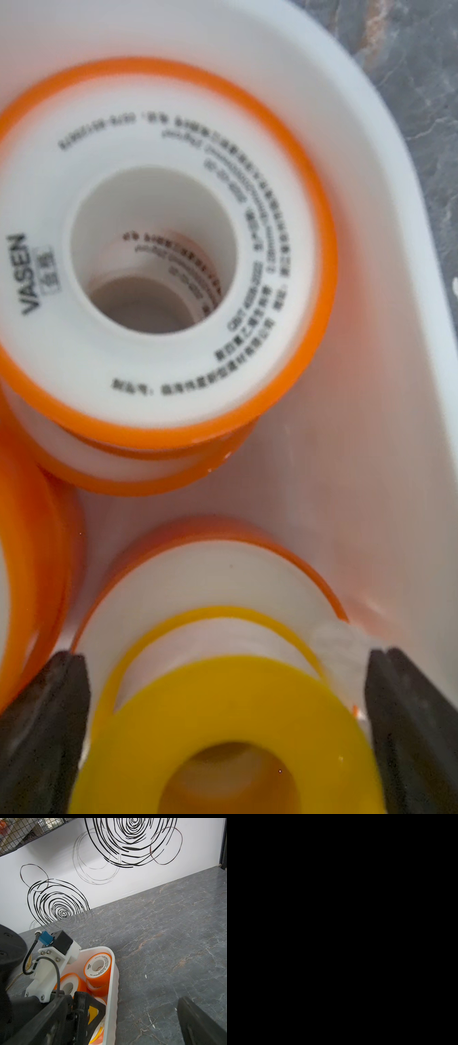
What forward advance puts the fingertips level with the box at pixel (110, 995)? Report lengths in cm.
8.5

Please check if the fingers are aligned to the box at pixel (110, 995) within 5 cm.
no

